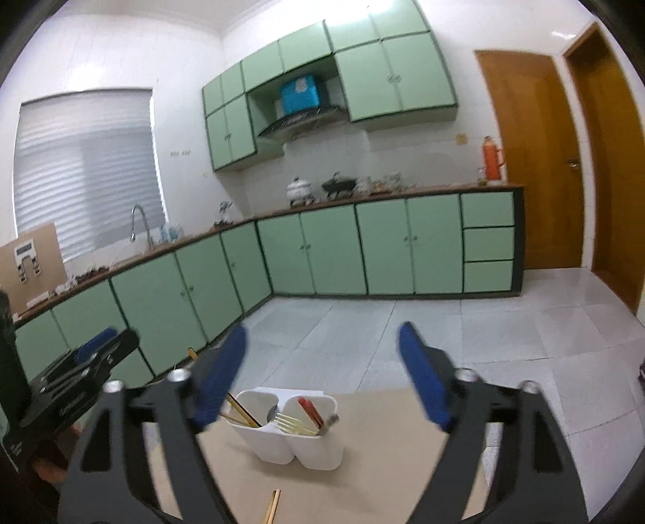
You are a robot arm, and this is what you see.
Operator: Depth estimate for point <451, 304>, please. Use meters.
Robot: Close to 1.558 meters.
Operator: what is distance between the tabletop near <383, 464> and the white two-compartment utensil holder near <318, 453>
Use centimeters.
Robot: 10.9 centimeters
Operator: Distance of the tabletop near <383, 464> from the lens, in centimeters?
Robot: I'd estimate 27.1 centimeters.
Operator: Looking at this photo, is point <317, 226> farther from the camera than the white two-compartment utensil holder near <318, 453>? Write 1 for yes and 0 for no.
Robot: 1
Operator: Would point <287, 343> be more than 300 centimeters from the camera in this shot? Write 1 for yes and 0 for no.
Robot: 0
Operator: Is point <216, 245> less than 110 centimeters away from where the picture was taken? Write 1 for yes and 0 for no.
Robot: 0
